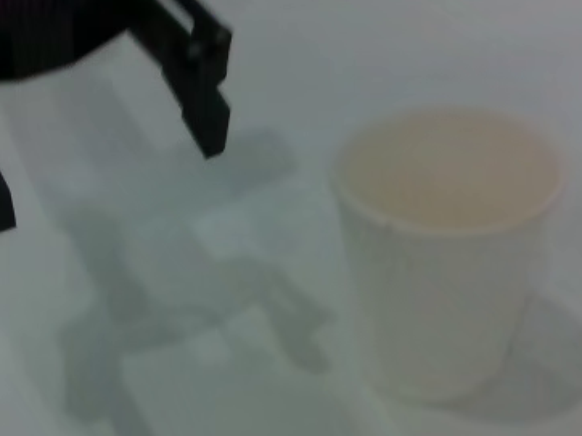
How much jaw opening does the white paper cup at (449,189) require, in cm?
Approximately 6.0 centimeters.
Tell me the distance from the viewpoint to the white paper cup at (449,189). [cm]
Depth: 33.5 centimeters.
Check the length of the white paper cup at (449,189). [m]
Estimated 0.098 meters.
